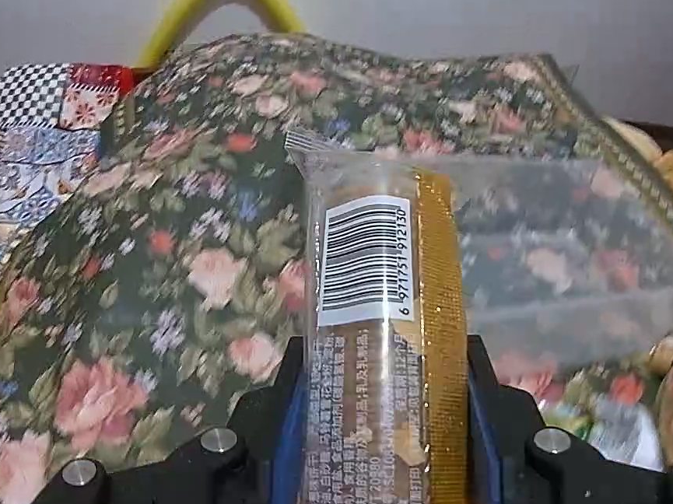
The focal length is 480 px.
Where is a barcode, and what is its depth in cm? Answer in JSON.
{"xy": [368, 236], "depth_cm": 10.9}
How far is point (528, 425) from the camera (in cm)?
8.4
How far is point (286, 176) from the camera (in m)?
0.404
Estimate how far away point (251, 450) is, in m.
0.076
